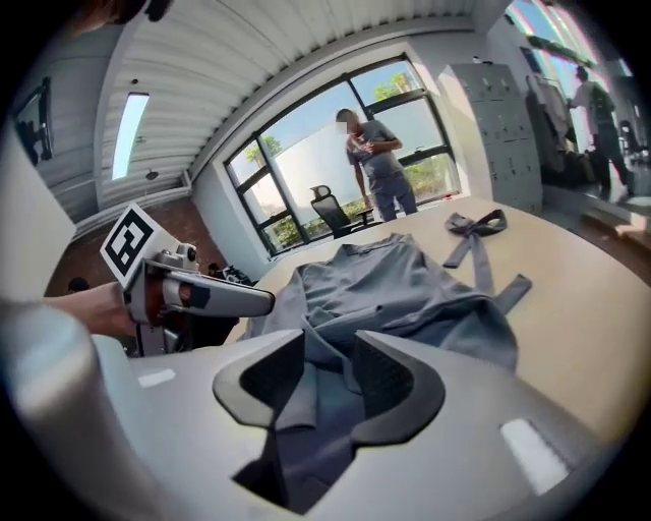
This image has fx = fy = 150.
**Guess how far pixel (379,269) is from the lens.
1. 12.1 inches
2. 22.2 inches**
1

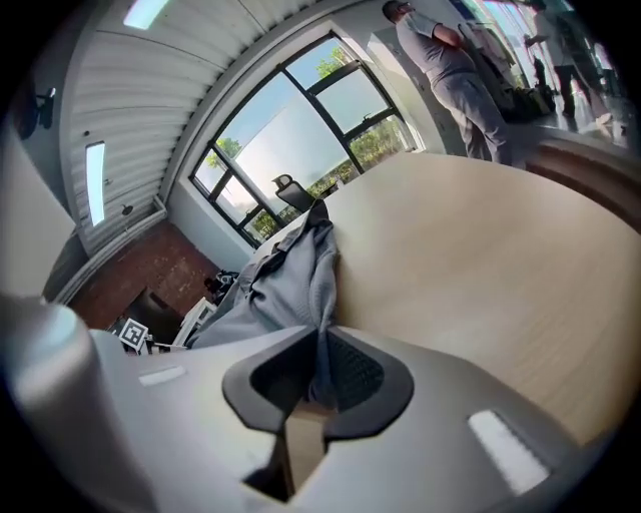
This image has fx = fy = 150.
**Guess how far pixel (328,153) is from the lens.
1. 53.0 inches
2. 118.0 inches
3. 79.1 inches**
3

